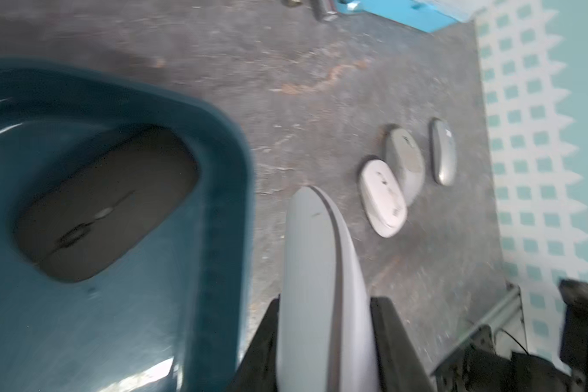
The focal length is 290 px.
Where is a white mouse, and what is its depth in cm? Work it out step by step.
Position in the image: (382, 196)
Edges: (369, 161), (395, 233)
Span in the image = √((395 - 369)² + (233 - 161)²) = 77 px
True span ≈ 9.5 cm
Distance from the camera = focal length × true span / span in the image = 290 × 9.5 / 77 = 35.8 cm
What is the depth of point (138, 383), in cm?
20.7
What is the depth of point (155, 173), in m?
0.21
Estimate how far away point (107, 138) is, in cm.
20.9
